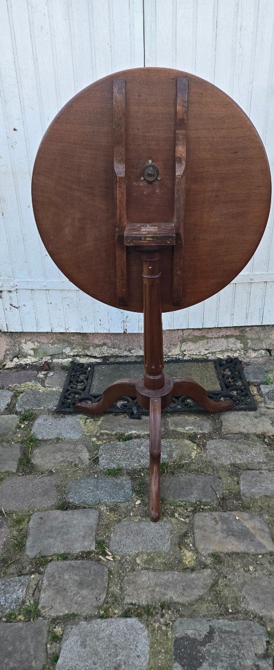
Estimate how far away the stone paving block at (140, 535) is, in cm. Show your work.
Edges: (110, 537), (171, 537)
Actual size ≈ 24.7 cm
Size in the image = 171 - 110 = 61 px
Focal length ≈ 480 px
Depth = focal length * actual size / size in the image = 480 * 24.7 / 61 = 194.4 cm
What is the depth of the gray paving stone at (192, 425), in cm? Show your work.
Edges: (167, 423), (212, 424)
Actual size ≈ 24.8 cm
Size in the image = sqrt((212 - 167)^2 + (424 - 423)^2) = 45 px
Depth = focal length * actual size / size in the image = 480 * 24.8 / 45 = 264.5 cm
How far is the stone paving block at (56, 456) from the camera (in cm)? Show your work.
Edges: (31, 458), (88, 452)
Actual size ≈ 29.6 cm
Size in the image = sqrt((88 - 31)^2 + (458 - 452)^2) = 57 px
Depth = focal length * actual size / size in the image = 480 * 29.6 / 57 = 249.3 cm
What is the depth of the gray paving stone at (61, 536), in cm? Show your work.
Edges: (27, 535), (96, 530)
Actual size ≈ 28.6 cm
Size in the image = sqrt((96 - 27)^2 + (535 - 530)^2) = 69 px
Depth = focal length * actual size / size in the image = 480 * 28.6 / 69 = 199.0 cm
